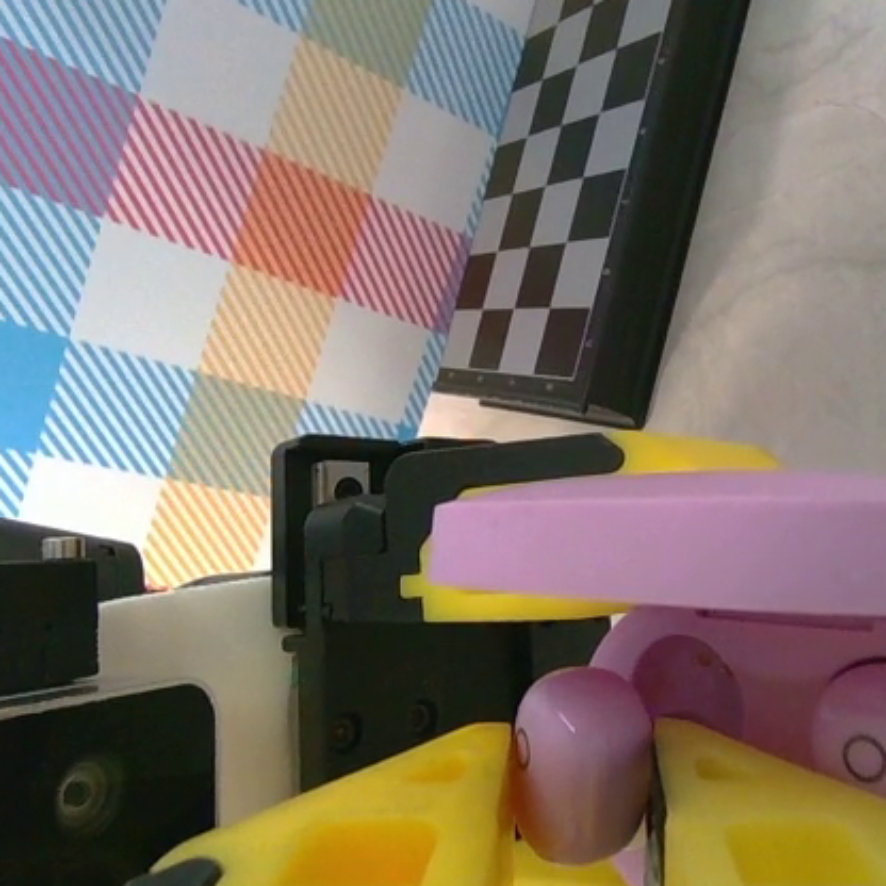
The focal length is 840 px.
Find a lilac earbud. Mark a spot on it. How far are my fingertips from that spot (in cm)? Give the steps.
Where the fingertips would meet: at (580, 768), depth ~ 9.3 cm
Lilac earbud: at (584, 727), depth ~ 8.2 cm
Ahead = object depth - fingertip depth = 8.2 - 9.3 = -1.1 cm
Right of the fingertips ~ 0.0 cm
Down from the fingertips ~ -0.8 cm
Total distance = sqrt(ahead**2 + right**2 + down**2) = sqrt((-1.1)**2 + 0.0**2 + (-0.8)**2) = 1.4 cm
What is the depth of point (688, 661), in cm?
9.9
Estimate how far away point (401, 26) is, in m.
0.65
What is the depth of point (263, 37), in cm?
60.3
